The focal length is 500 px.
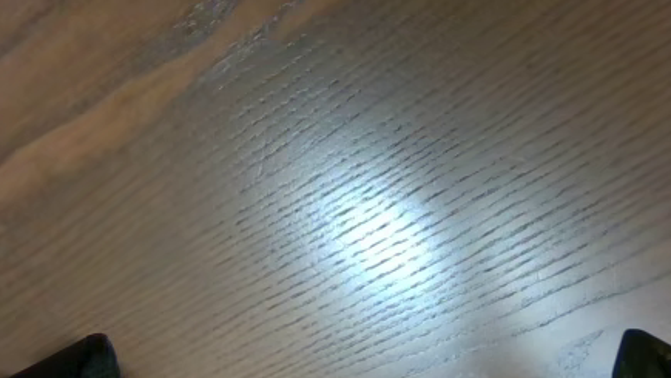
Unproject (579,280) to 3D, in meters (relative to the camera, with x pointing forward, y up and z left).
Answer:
(0.204, -0.038, -0.102)

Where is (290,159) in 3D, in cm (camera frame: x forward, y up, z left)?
(18.6, 1.1, 1.6)

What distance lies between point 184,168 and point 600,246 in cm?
16.6

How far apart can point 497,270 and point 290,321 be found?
0.092 metres

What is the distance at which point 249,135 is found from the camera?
0.183m

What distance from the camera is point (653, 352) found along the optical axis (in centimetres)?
8.1

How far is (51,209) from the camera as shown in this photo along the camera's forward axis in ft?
0.667

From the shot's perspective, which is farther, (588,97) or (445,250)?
(445,250)

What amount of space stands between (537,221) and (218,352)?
0.153 meters

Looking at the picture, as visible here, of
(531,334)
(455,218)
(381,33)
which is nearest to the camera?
(381,33)

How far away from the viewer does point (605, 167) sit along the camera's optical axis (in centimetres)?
18.0

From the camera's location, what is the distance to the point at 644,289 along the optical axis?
20.4 centimetres

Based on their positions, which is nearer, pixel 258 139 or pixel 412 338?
pixel 258 139

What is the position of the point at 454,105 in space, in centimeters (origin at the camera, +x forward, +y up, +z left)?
(17.3, 2.9, -4.2)

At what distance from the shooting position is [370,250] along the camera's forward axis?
20.3 cm

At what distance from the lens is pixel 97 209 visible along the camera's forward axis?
0.663 ft

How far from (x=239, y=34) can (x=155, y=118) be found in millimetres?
45

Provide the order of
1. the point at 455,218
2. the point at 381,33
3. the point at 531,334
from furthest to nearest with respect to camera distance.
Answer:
the point at 531,334 → the point at 455,218 → the point at 381,33

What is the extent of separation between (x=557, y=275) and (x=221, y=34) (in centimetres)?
16.0

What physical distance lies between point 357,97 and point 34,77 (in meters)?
0.113

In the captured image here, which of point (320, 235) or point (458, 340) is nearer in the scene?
point (320, 235)

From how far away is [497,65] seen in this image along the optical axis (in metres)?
0.166

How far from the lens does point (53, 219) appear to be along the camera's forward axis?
0.206 meters
